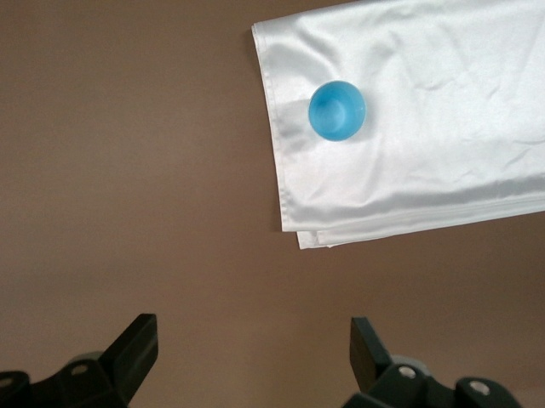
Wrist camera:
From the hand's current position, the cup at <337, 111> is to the right.
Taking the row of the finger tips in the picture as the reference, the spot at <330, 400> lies below it.
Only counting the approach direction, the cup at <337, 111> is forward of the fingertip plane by 27 centimeters.
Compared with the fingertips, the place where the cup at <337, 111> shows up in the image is higher.
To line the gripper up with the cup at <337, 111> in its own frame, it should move 9 centimeters to the right and 16 centimeters up.
